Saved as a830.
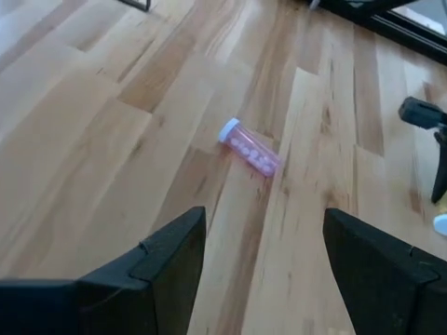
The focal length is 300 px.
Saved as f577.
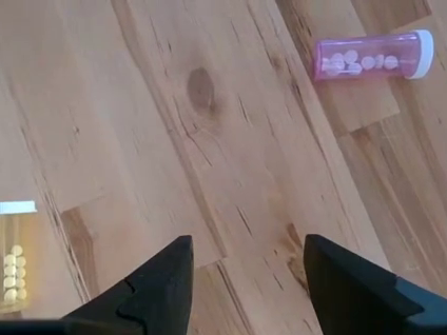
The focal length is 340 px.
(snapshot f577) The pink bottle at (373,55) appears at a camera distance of 21 centimeters.
